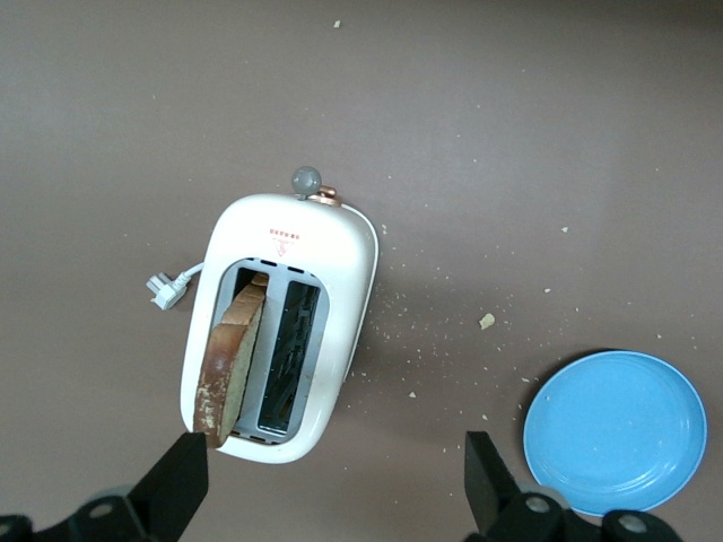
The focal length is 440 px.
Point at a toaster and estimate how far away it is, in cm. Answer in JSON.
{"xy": [312, 247], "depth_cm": 33.3}
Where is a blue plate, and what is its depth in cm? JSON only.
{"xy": [616, 429], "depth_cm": 50.1}
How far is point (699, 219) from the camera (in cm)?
46.7
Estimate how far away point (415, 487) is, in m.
0.53
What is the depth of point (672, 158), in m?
0.46
